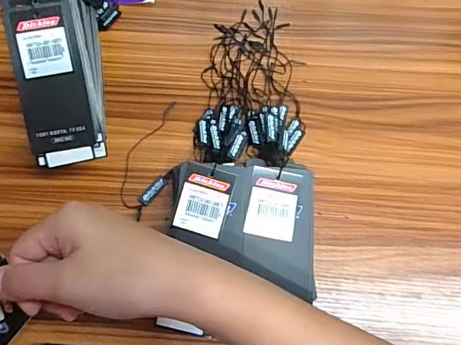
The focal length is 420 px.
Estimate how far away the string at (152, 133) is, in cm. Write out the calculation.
Endpoints: (174, 100), (139, 221)
True span ≈ 10.9 cm
Span in pixels = √((174 - 139)² + (221 - 100)²) = 126 px
Distance = focal length × true span / span in pixels = 420 × 10.9 / 126 = 36.3 cm
